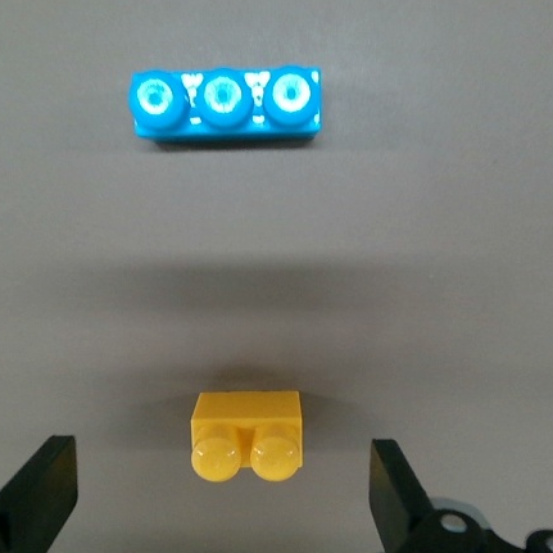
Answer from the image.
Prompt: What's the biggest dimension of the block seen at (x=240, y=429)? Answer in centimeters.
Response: ~6 cm

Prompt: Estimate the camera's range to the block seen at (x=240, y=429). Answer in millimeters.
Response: ~278 mm

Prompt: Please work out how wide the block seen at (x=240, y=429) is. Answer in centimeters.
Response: ~4 cm

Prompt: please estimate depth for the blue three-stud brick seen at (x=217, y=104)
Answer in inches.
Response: ~9 in

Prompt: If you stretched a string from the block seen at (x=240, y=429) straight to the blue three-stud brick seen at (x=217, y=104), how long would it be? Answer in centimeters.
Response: ~17 cm

